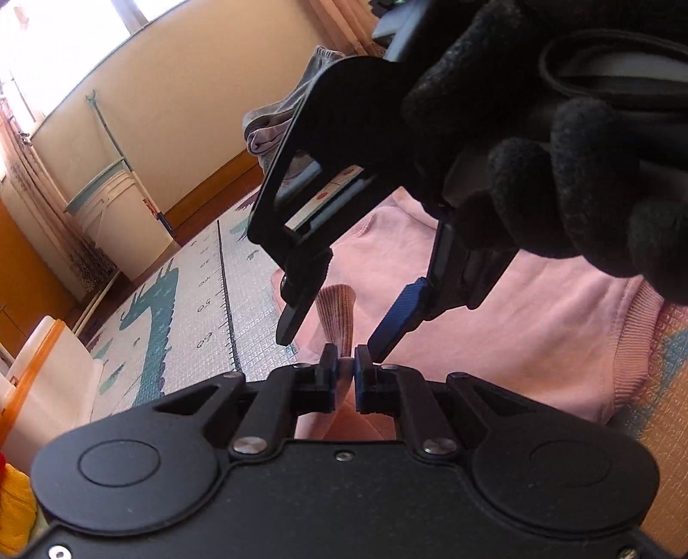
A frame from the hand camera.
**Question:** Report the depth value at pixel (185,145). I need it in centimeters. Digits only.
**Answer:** 129.8

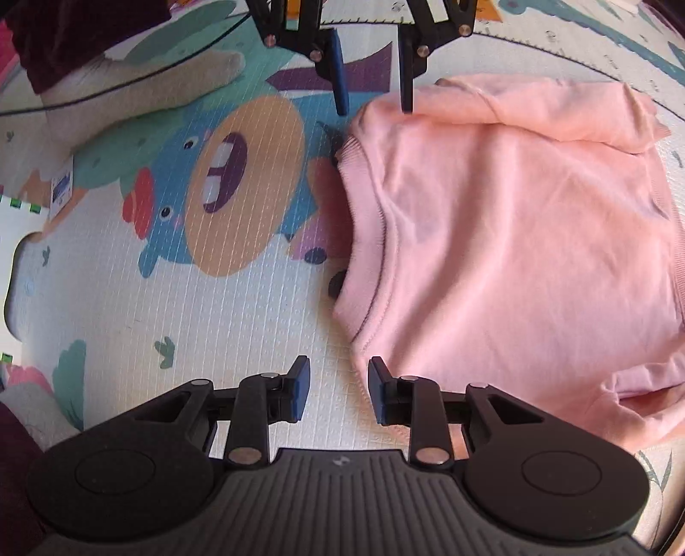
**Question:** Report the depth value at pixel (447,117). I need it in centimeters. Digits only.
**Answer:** 20.1

